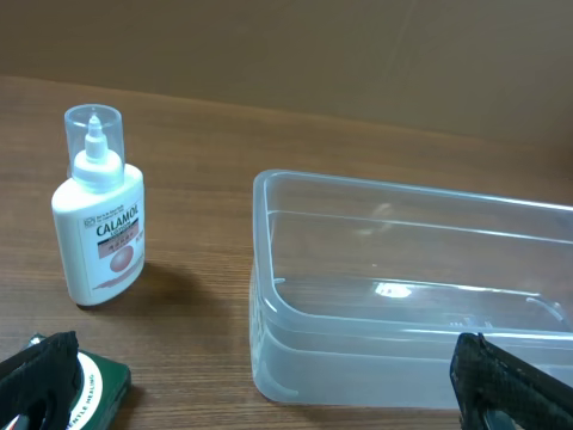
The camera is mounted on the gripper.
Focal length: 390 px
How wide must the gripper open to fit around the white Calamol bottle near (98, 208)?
5.5 centimetres

